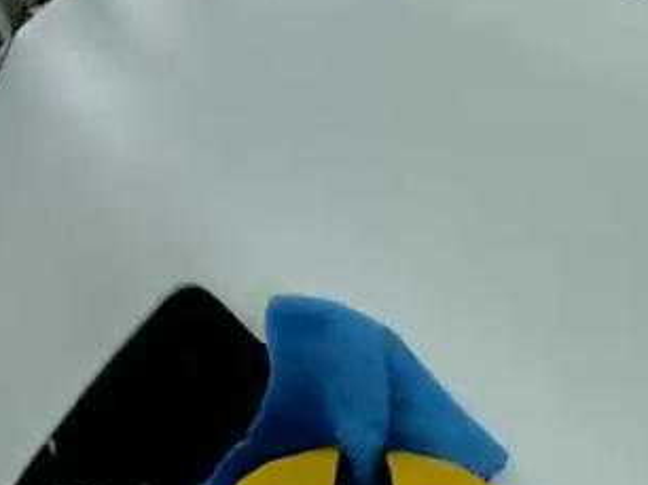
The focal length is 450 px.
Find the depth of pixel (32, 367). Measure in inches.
Approximately 7.4 in.
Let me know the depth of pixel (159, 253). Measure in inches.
The depth is 7.7 in.
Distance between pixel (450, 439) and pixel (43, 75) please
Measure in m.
They're about 0.453 m apart.
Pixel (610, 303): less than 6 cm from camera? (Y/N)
N.
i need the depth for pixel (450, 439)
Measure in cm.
About 11.1 cm from the camera.
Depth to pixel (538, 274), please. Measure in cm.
Depth: 14.5 cm.
